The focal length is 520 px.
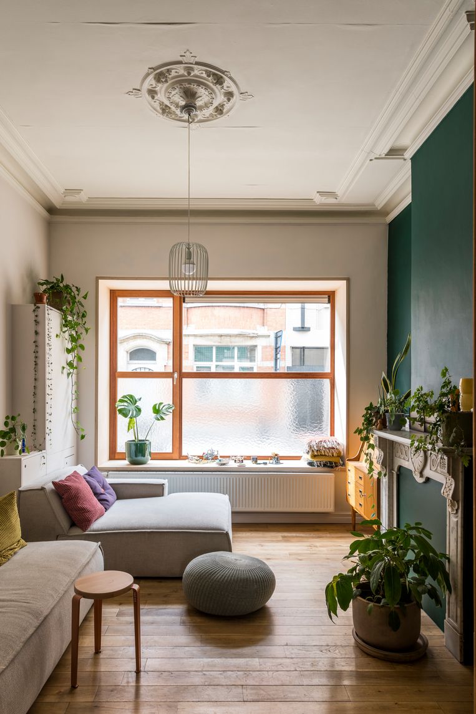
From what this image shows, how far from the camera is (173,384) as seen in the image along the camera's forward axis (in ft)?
18.2

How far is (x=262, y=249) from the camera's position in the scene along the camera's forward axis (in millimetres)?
5043

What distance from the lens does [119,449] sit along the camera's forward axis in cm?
554

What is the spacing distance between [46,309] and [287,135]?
7.44ft

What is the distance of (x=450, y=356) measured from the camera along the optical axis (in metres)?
2.90

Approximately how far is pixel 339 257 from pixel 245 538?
2.79 m

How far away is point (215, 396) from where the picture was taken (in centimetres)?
558

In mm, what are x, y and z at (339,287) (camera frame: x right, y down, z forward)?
(1038, -711, 5336)

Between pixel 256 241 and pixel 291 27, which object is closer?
pixel 291 27

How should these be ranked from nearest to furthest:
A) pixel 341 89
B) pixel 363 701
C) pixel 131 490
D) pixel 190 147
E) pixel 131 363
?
1. pixel 363 701
2. pixel 341 89
3. pixel 190 147
4. pixel 131 490
5. pixel 131 363

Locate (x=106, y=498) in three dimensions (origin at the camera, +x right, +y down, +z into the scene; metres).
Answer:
(-1.04, 1.11, 4.09)

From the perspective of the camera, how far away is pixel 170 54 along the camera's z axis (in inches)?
103

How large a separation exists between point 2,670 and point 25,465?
6.55 feet

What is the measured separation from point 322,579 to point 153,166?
3331 mm

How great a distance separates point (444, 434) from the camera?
2600mm

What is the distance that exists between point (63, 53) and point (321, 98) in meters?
1.43

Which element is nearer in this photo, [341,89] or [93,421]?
[341,89]

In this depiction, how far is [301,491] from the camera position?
5.04 m

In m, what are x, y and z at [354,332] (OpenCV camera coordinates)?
(1.14, -0.24, 5.06)

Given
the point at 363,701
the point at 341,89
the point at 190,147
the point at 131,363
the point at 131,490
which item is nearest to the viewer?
the point at 363,701

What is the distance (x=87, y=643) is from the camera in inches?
110

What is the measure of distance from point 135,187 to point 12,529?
2946 mm
